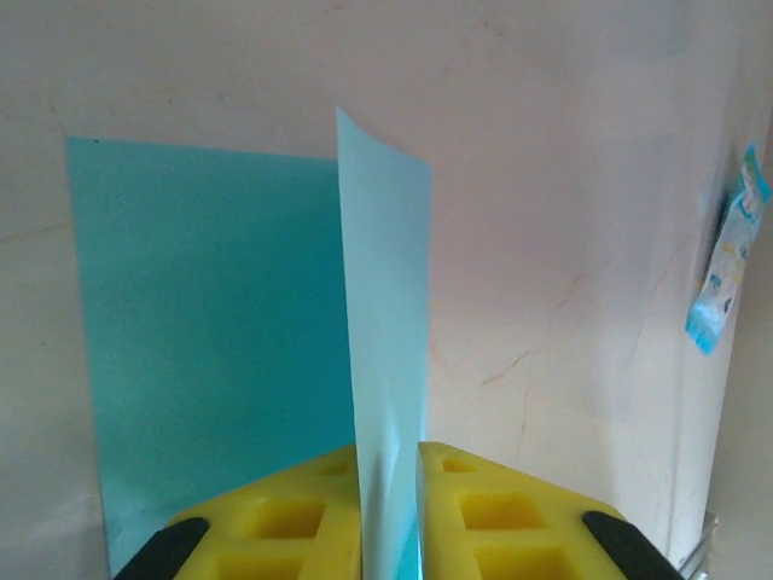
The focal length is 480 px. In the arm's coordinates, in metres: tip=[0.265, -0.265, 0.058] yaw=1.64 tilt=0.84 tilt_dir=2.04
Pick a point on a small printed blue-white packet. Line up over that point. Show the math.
Small printed blue-white packet: pixel (728, 272)
Going straight down, the gripper lands at: (277, 407)
Gap right in the image ≈ 0.432 m
Gap up in the image ≈ -0.003 m
Image right, in the arm's axes = (cos(yaw), sin(yaw)) = (cos(1.64), sin(1.64)) = (-0.069, 0.998)
Image up, in the arm's axes = (-sin(yaw), cos(yaw)) = (-0.998, -0.069)
Move = gap right · image right + gap up · image up = 0.432 · (-0.069, 0.998) + (-0.003) · (-0.998, -0.069) = (-0.027, 0.431) m
New position = tip + move = (0.265, -0.265) + (-0.027, 0.431) = (0.238, 0.166) m
Distance to move = √((-0.027)² + 0.431²) = 0.432 m
Lined up before moving (within 0.02 m)? 0.432 ≥ 0.02, so no
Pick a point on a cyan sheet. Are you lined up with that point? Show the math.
Cyan sheet: pixel (205, 340)
Going straight down, the gripper lands at: (277, 407)
Gap right in the image ≈ -0.018 m
Gap up in the image ≈ 0.021 m
Image right, in the arm's axes = (cos(yaw), sin(yaw)) = (cos(1.64), sin(1.64)) = (-0.069, 0.998)
Image up, in the arm's axes = (-sin(yaw), cos(yaw)) = (-0.998, -0.069)
Move = gap right · image right + gap up · image up = -0.018 · (-0.069, 0.998) + 0.021 · (-0.998, -0.069) = (-0.020, -0.019) m
New position = tip + move = (0.265, -0.265) + (-0.020, -0.019) = (0.245, -0.284) m
Distance to move = √((-0.020)² + (-0.019)²) = 0.028 m
Lined up (within 0.02 m)? 0.028 ≥ 0.02, so no
